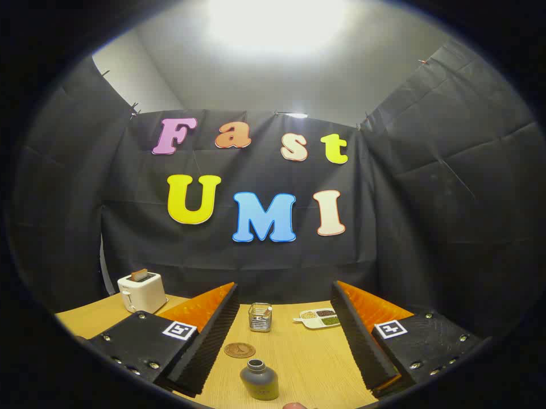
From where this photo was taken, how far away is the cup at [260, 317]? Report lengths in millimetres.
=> 509 mm
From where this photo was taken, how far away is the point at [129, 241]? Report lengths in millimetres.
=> 879 mm
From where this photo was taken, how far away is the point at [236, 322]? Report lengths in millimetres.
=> 537 mm
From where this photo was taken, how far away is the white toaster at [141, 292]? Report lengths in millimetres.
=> 469 mm
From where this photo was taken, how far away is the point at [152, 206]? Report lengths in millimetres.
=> 930 mm
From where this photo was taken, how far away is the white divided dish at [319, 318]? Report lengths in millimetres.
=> 535 mm
